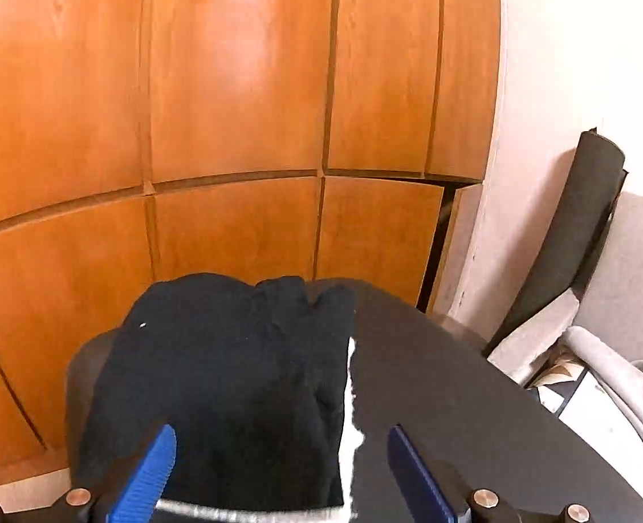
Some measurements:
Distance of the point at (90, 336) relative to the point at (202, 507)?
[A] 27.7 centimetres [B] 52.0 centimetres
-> [B] 52.0 centimetres
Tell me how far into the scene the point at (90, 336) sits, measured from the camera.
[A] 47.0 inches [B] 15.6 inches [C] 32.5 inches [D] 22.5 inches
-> [D] 22.5 inches
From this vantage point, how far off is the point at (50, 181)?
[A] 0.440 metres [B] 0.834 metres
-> [A] 0.440 metres
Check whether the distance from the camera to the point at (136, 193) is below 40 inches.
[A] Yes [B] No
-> [A] Yes
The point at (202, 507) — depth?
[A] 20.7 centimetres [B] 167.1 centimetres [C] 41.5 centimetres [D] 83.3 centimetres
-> [A] 20.7 centimetres
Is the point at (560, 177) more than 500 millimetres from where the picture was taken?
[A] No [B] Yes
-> [B] Yes
